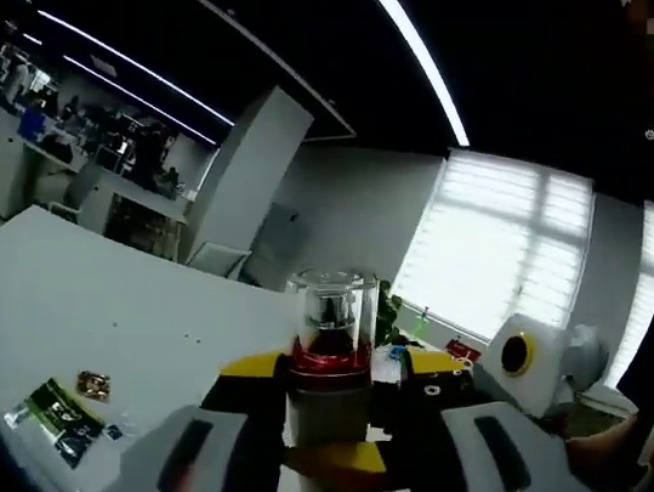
Question: Please report the distance between the lens and the potted plant at pixel 388,314.
Answer: 1.00 m.

Question: Of point 158,259 and point 438,305, which sits deeper in the scene?
Answer: Point 438,305.

Question: Range to point 393,188?
Answer: 2.91 m.

Question: Please report the distance between the lens and point 158,242.
Answer: 3.23 m.

